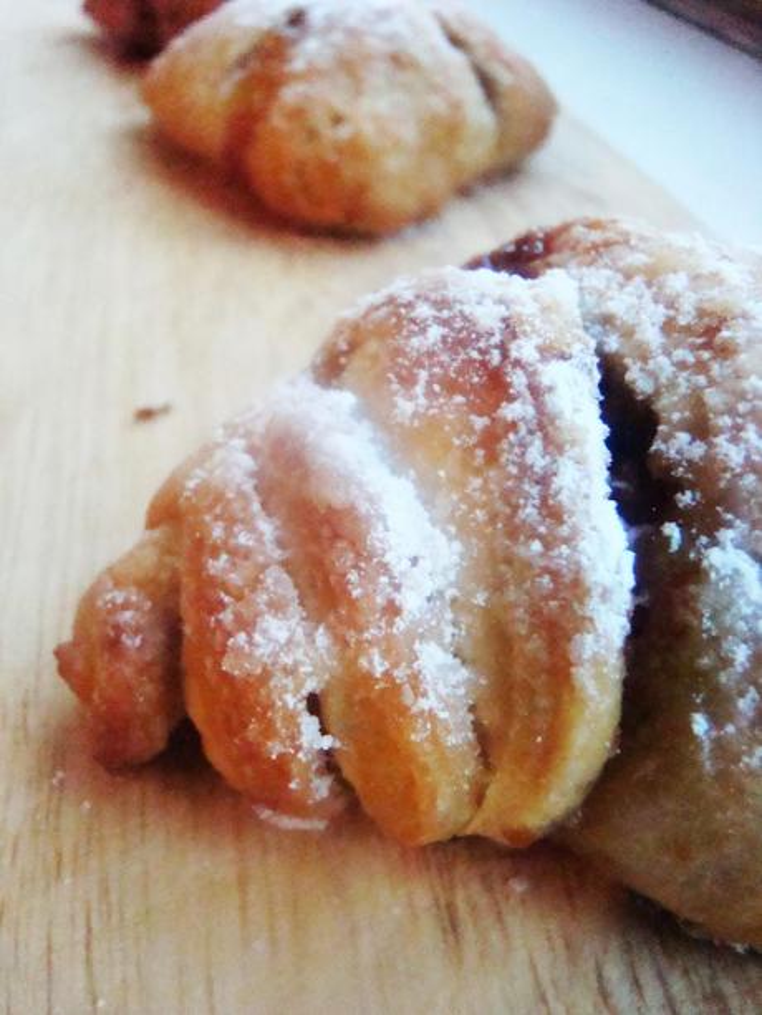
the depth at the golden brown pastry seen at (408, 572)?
154 mm
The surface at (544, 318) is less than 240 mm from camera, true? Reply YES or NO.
YES
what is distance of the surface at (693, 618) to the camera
150 mm
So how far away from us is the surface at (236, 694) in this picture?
158 mm
